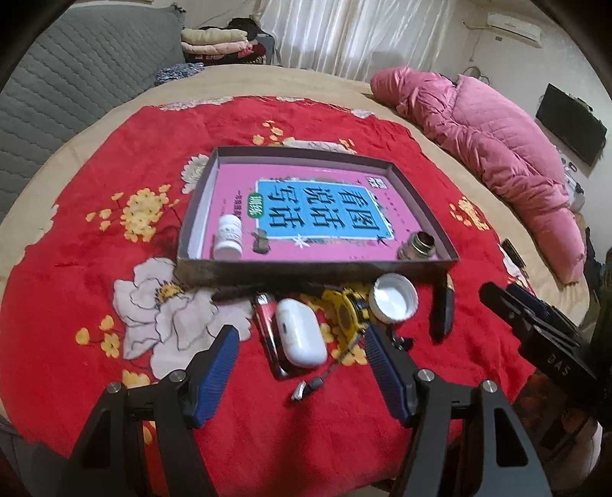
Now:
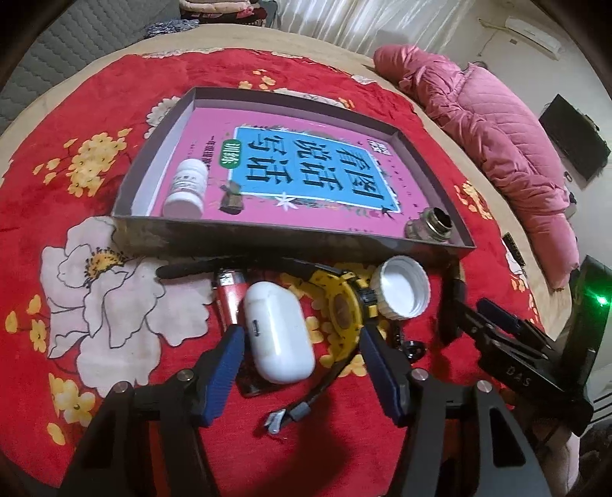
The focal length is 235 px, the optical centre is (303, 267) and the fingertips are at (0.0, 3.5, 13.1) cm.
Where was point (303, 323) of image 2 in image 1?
[318, 328]
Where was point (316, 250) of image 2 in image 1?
[325, 275]
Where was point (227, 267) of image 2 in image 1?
[261, 291]
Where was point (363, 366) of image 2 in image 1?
[365, 358]
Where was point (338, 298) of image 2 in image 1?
[341, 308]
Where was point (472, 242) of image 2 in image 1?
[457, 255]
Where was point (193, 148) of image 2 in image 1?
[226, 203]
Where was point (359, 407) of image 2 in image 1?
[362, 387]
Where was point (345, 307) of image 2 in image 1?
[346, 313]
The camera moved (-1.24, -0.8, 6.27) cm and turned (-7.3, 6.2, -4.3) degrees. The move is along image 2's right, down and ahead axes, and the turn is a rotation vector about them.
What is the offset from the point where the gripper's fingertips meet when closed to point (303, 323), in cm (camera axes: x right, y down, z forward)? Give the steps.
Same point in image 1: (318, 328)
Lens distortion: small
With the camera's turn undone = (318, 328) rotated by (7.3, -6.2, 4.3) degrees = (289, 297)
Parallax in y = 297 − 323 = -26 px
Pixels from centre = 297 − 267 = 30 px
Depth = (focal length × move down − pixels from centre × move ahead) ÷ parallax = (235 × (-0.8) − 30 × 6.27) ÷ (-26) = (-188 − 188.1) ÷ (-26) = -376.1 ÷ (-26) = 14.5 cm
Right of the camera = (x − centre x) × depth ÷ focal length = (303 − 303) × 14.5 ÷ 235 = 0.0 cm
Down from the camera = (y − centre y) × depth ÷ focal length = (323 − 267) × 14.5 ÷ 235 = 3.5 cm
From the fingertips = (right, down, depth) − fingertips = (0.0, 3.5, 14.5) − (0.0, 3.5, 13.1) = (0.0, 0.0, 1.4) cm
Between the fingers? maybe
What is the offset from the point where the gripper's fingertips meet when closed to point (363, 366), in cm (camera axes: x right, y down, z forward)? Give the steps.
Same point in image 1: (365, 358)
Lens distortion: small
With the camera's turn undone = (365, 358) rotated by (7.3, -6.2, 4.3) degrees = (331, 327)
Parallax in y = 327 − 366 = -39 px
Pixels from centre = 327 − 267 = 60 px
Depth = (focal length × move down − pixels from centre × move ahead) ÷ parallax = (235 × (-0.8) − 60 × 6.27) ÷ (-39) = (-188 − 376.2) ÷ (-39) = -564.2 ÷ (-39) = 14.5 cm
Right of the camera ≈ 4.1 cm
Down from the camera ≈ 6.7 cm
From the fingertips = (right, down, depth) − fingertips = (4.1, 6.7, 14.5) − (0.0, 3.5, 13.1) = (4.1, 3.2, 1.4) cm
Between the fingers? no
